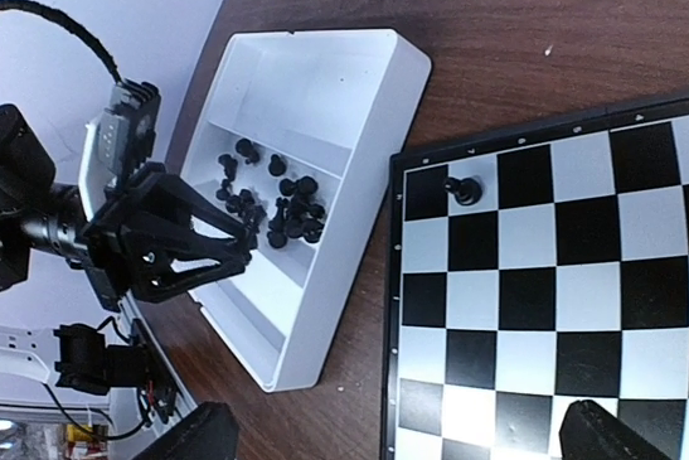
The black pawn located at [465, 189]: how do the jaws need to move on all three axes to get there, in metres? Round it.
Answer: Right by 0.04 m / up by 0.00 m / forward by 0.15 m
Quick one: depth of the board located at [605, 276], in metres? Round it.
Answer: 0.18 m
How far ahead of the fingertips, along the approach axis, is the white tray located at [325, 100], in metres? Round it.
Answer: 0.30 m
Is the white tray located at [325, 100] on the left or right of the gripper as seen in the photo?
Answer: Left
Relative to my fingertips, how far to the side is the board located at [605, 276], in metres? Round it.
Answer: Right by 0.10 m
